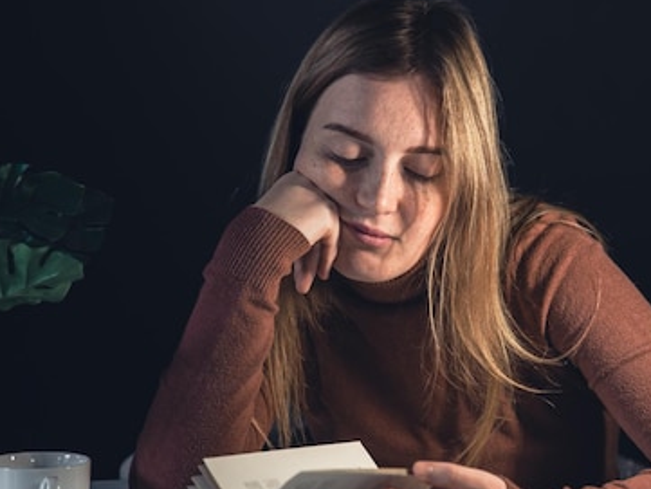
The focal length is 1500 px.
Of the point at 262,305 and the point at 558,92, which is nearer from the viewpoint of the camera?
the point at 262,305

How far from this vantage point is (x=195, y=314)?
5.51ft

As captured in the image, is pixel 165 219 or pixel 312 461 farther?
pixel 165 219

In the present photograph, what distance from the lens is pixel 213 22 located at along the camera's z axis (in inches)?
126

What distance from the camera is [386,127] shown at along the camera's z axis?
165 centimetres

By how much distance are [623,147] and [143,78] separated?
3.33 feet

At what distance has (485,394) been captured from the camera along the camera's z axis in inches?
69.6

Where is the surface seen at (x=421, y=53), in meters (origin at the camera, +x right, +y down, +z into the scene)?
(0.11, -0.22, 1.71)

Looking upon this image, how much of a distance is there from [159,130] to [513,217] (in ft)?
4.98

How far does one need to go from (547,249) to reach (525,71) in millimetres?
1393

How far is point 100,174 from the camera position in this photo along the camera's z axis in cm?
321

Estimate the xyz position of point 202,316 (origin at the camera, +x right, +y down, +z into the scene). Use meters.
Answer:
(-0.13, 0.08, 1.67)

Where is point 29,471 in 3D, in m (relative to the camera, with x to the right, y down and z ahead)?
(-0.28, 0.21, 1.44)

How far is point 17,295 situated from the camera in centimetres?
144

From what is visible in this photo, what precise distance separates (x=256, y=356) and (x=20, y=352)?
1.70 metres

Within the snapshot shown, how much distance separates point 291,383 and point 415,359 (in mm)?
155

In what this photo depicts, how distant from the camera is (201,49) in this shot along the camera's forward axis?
3.20m

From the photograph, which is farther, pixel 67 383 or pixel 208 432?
pixel 67 383

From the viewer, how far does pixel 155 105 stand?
3.21 meters

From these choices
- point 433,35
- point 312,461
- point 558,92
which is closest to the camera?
point 312,461

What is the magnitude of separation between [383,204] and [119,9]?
1.70 metres

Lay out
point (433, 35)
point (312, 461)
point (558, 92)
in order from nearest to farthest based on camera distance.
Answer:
point (312, 461) → point (433, 35) → point (558, 92)

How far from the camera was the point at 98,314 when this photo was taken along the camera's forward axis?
3.24m
